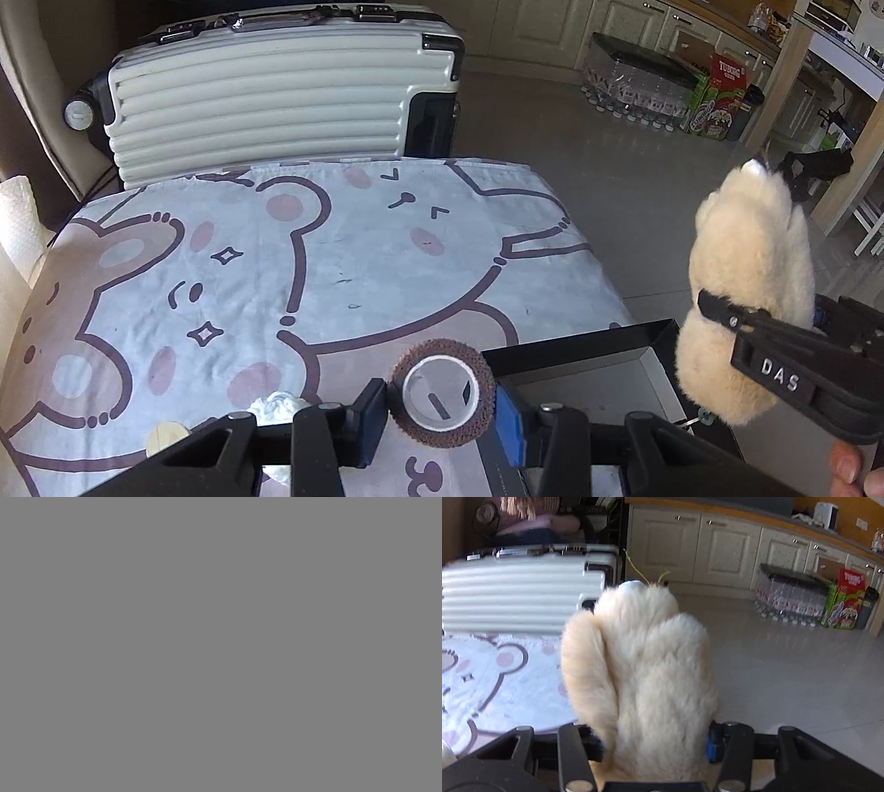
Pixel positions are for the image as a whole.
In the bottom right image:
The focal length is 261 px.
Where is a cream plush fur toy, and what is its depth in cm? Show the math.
Location: (645, 678)
Edges: (568, 695), (712, 673)
Apparent span = √((712 - 568)² + (695 - 673)²) = 146 px
Physical span ≈ 6.2 cm
Depth = focal length · physical span / apparent span = 261 · 6.2 / 146 = 11.1 cm
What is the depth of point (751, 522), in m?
1.232
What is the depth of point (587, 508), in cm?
103.8
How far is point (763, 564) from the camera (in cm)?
134.1
